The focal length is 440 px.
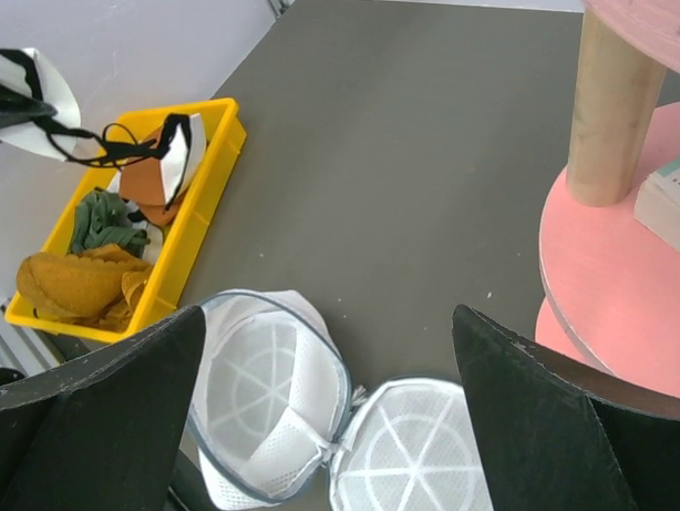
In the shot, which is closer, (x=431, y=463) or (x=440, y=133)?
(x=431, y=463)

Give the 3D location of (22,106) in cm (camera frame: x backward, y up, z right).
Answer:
(-47.7, 16.5, -35.4)

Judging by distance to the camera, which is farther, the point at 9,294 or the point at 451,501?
the point at 9,294

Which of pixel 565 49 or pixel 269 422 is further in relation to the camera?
pixel 565 49

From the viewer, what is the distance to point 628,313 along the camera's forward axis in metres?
0.194

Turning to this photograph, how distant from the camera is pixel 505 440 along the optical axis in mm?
104

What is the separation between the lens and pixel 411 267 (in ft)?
1.518

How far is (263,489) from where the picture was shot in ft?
1.102

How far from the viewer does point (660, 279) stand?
0.196 metres

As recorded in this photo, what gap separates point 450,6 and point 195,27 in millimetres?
438

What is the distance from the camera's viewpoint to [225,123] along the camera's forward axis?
1.977 ft

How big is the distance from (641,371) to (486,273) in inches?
9.85

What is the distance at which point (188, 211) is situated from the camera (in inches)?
21.52

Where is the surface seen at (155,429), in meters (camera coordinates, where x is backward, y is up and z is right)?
(-0.107, -0.043, -0.046)

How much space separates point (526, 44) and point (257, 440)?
56.8cm

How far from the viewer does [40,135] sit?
19.31 inches

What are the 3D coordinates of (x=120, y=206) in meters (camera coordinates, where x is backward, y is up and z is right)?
(-0.586, 0.066, -0.299)

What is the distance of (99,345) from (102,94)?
0.404 metres

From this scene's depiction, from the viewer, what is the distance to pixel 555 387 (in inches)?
3.21

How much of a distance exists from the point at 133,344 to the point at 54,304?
0.476 m

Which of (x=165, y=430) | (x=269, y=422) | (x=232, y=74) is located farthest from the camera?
(x=232, y=74)

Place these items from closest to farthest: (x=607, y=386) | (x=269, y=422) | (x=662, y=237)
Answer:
(x=607, y=386), (x=662, y=237), (x=269, y=422)

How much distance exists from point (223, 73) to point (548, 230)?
0.778 metres
